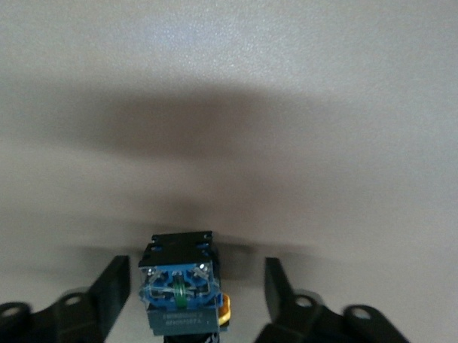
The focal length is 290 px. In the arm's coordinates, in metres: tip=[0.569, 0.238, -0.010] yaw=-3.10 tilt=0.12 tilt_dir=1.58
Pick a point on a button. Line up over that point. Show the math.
Button: pixel (180, 290)
Spot straight below the gripper: (199, 269)
Gap right in the picture ≈ -0.007 m
Gap up in the picture ≈ 0.011 m (as if seen from straight overhead; perspective puts the point's pixel below the landing spot)
Picture right, in the arm's axes = (cos(yaw), sin(yaw)) = (cos(-3.10), sin(-3.10)) = (-0.999, -0.042)
Picture up, in the arm's axes = (-sin(yaw), cos(yaw)) = (0.042, -0.999)
Move = gap right × picture right + gap up × picture up = -0.007 × (-0.999, -0.042) + 0.011 × (0.042, -0.999) = (0.007, -0.011) m
Goal = tip + move = (0.569, 0.238) + (0.007, -0.011) = (0.576, 0.227) m
Distance to move = √(0.007² + (-0.011)²) = 0.013 m
Lined up already (within 0.02 m)? 0.013 < 0.02, so yes
